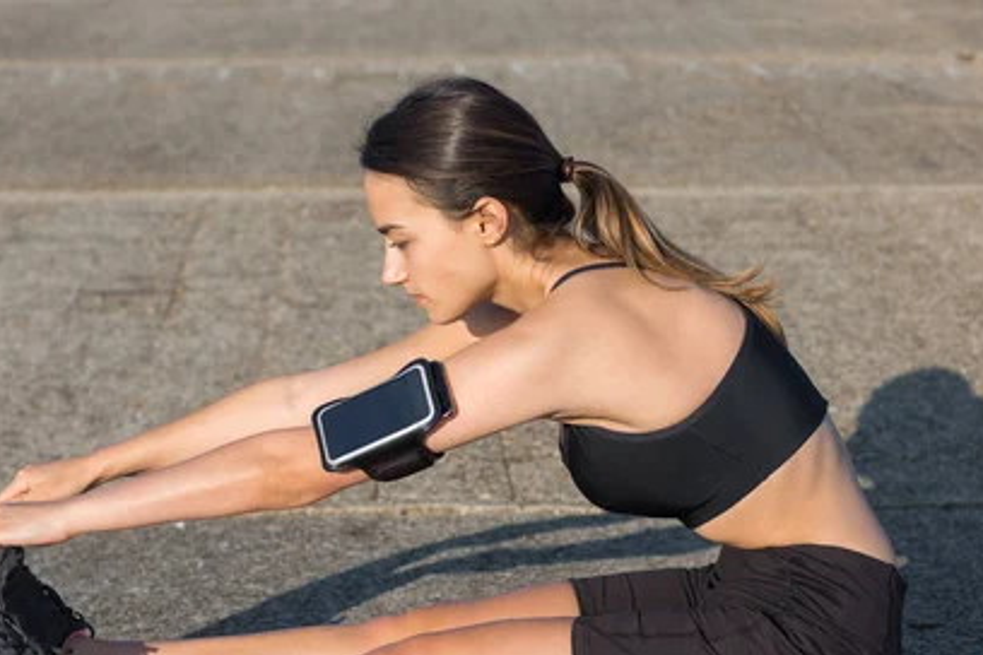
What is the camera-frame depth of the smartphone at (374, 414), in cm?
323.2
